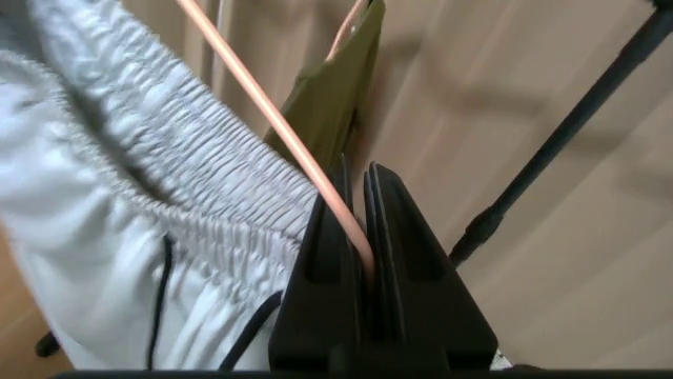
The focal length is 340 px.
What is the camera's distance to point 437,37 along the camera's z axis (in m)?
0.61

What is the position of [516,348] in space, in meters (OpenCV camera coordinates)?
(0.503, 0.440, 0.938)

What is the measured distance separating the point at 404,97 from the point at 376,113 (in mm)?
68

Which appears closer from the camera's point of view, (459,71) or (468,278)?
(459,71)

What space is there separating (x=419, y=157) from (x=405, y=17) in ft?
0.98

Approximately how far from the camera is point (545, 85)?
59.9 cm

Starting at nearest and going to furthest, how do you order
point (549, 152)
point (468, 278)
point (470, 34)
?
point (549, 152)
point (470, 34)
point (468, 278)

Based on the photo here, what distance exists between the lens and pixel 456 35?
1.950 ft

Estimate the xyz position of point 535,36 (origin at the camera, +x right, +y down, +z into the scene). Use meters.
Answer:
(0.331, -0.254, 0.558)

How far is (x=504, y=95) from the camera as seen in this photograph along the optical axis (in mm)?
633

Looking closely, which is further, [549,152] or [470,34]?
[470,34]

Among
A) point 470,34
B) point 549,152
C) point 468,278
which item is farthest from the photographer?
point 468,278

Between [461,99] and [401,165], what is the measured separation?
8.05 inches

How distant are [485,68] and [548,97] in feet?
0.41

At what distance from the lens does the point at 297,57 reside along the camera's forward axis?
0.70 meters

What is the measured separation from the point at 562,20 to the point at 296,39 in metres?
0.46

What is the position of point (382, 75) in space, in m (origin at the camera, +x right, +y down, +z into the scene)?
(0.094, -0.227, 0.676)

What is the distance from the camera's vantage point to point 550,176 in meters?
0.66

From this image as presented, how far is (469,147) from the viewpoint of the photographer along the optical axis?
0.73m

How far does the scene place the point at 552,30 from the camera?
0.55 m

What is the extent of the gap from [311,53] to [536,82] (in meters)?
0.42

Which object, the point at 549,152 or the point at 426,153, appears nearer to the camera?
the point at 549,152

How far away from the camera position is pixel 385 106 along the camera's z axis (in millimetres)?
719
